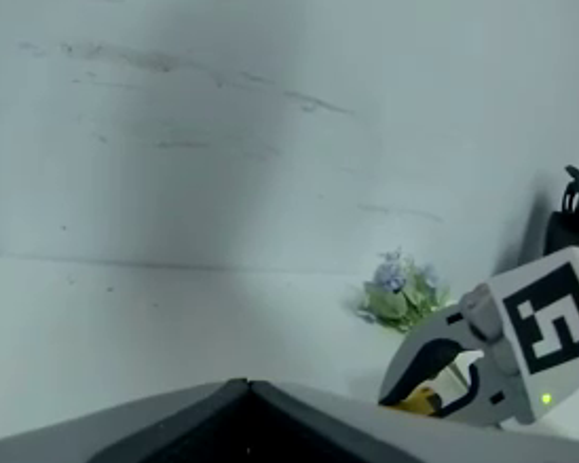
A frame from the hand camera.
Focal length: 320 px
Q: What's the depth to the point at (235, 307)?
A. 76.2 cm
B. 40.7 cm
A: B. 40.7 cm
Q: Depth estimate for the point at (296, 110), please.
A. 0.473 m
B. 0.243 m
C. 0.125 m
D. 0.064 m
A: A. 0.473 m
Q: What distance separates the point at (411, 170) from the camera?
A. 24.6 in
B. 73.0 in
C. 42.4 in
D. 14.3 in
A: A. 24.6 in
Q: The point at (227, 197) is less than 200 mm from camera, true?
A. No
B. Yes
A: A. No
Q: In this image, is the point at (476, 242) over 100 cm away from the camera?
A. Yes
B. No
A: B. No
